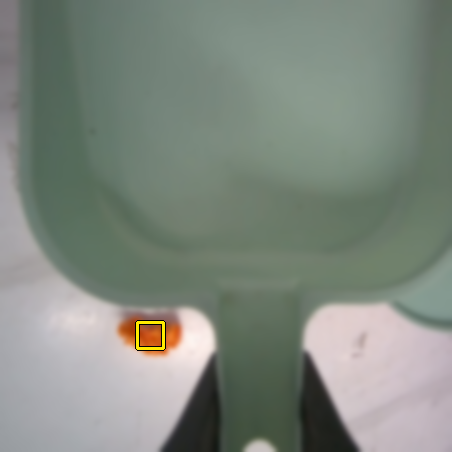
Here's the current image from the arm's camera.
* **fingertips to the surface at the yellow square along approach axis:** 8 centimeters
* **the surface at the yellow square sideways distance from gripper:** Left 8 centimeters
